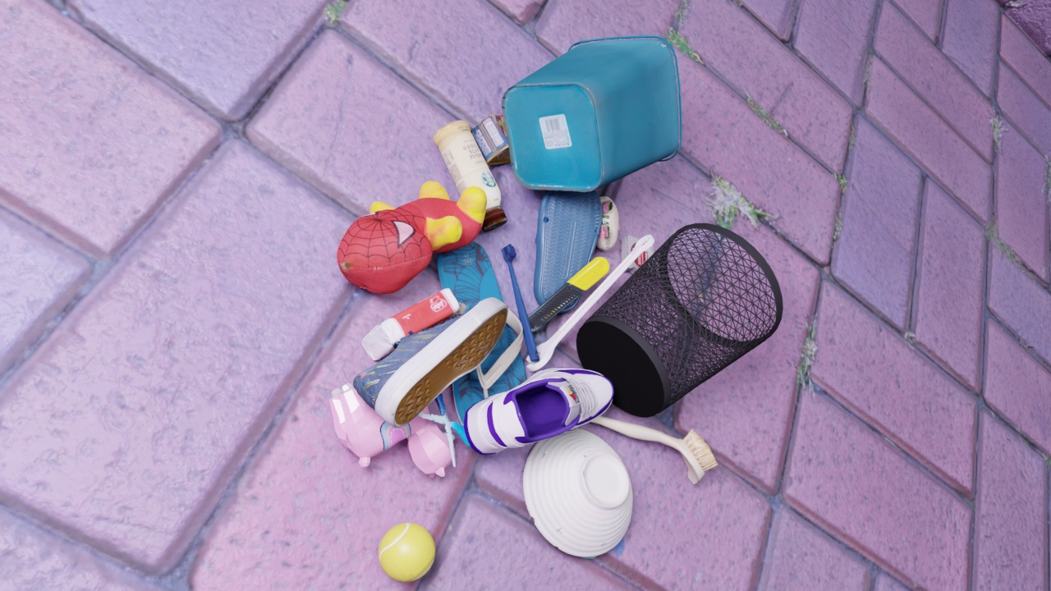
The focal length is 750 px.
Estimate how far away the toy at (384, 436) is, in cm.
91.7
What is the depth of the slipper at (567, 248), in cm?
114.6
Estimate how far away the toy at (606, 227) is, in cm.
120.4
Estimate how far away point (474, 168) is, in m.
1.073
